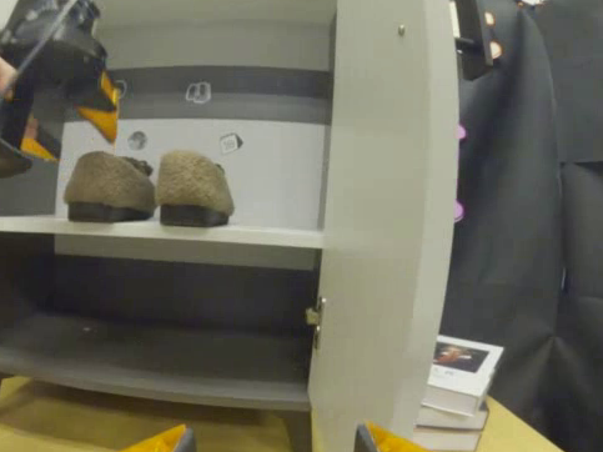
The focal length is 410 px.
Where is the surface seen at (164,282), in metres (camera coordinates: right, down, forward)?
(-0.236, 0.107, 0.650)

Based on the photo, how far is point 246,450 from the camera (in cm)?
43.2

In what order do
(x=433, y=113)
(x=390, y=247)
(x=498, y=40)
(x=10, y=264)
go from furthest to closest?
(x=498, y=40)
(x=10, y=264)
(x=390, y=247)
(x=433, y=113)

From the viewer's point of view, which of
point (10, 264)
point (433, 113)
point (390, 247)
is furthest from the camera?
point (10, 264)

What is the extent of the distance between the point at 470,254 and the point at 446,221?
92.7cm

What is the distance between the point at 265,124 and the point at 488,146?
0.654m

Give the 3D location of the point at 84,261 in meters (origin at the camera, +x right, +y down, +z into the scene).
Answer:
(-0.391, 0.063, 0.642)

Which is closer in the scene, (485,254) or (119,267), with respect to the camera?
(119,267)

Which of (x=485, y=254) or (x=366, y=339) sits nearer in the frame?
(x=366, y=339)

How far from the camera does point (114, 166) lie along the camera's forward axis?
0.393 m

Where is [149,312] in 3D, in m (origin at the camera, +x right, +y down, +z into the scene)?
(-0.267, 0.168, 0.647)

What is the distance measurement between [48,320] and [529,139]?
125.6 cm

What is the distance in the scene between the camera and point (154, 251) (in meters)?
0.650

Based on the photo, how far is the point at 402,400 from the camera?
0.168 m

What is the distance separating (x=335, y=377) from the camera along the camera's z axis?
11.58 inches

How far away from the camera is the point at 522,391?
101.2 centimetres

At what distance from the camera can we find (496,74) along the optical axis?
98.8 centimetres

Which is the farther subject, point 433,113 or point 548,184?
point 548,184

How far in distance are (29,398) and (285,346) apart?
0.428 meters

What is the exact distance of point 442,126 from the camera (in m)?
0.168

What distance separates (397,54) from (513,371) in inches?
45.96

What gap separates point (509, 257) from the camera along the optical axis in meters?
1.007

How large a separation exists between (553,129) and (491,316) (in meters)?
0.660
